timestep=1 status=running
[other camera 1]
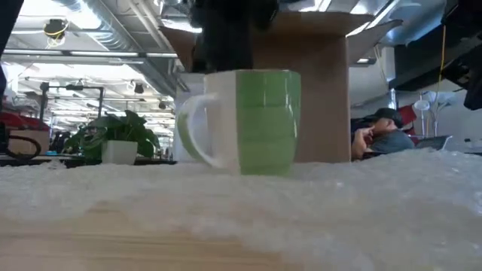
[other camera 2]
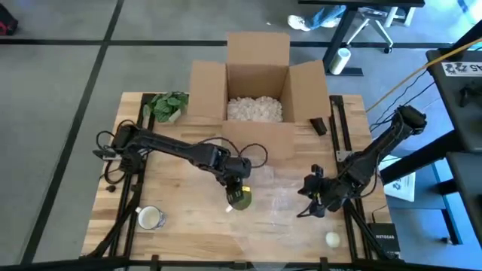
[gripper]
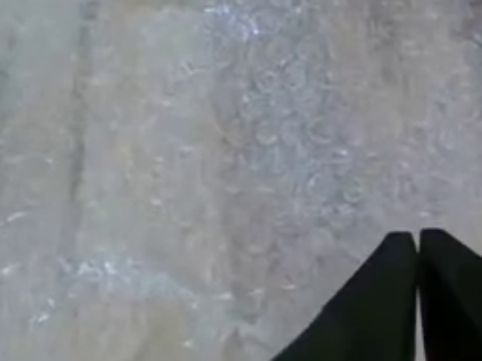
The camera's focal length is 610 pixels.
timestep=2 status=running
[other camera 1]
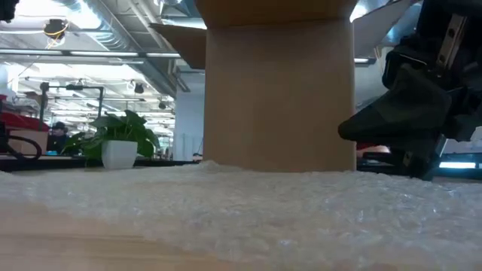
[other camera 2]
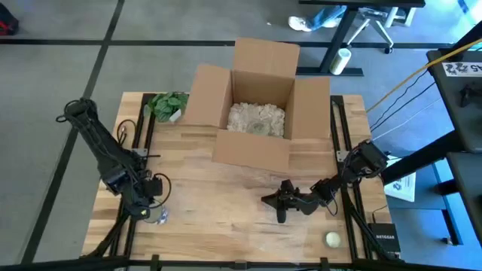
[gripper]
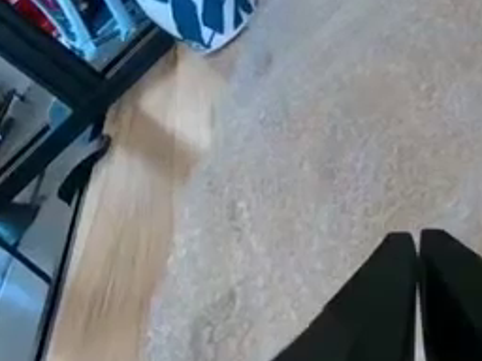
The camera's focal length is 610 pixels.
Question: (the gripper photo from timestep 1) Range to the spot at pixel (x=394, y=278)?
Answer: 81 millimetres

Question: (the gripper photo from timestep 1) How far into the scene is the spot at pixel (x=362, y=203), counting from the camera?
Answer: 201 millimetres

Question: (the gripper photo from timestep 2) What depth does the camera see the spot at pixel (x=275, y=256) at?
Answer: 249 millimetres

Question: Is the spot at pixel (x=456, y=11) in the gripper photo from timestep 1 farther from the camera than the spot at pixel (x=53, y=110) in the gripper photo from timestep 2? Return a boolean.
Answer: false

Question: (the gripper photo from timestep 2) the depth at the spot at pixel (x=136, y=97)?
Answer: 571 millimetres

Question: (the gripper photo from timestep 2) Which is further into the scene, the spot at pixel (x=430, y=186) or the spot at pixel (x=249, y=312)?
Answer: the spot at pixel (x=249, y=312)

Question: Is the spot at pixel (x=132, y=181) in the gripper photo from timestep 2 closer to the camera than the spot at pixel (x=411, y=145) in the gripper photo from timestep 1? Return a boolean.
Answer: false

